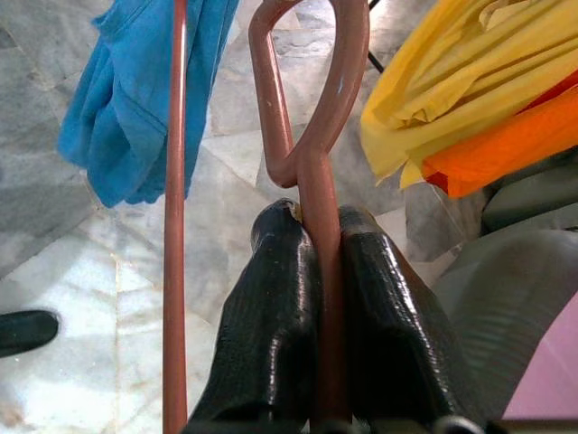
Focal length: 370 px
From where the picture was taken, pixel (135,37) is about 27.3 centimetres away.
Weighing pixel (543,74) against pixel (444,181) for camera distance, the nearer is pixel (543,74).
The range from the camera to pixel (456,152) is 60.7 centimetres.
